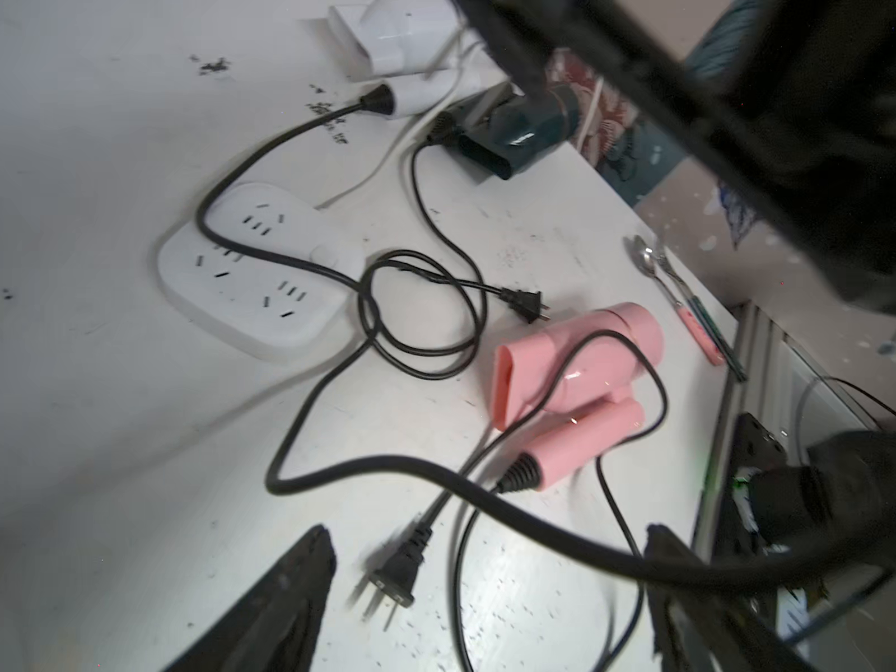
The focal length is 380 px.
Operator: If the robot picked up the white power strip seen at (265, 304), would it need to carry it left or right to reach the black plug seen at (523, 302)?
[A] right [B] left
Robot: A
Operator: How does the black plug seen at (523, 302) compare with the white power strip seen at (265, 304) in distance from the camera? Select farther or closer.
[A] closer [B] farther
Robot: B
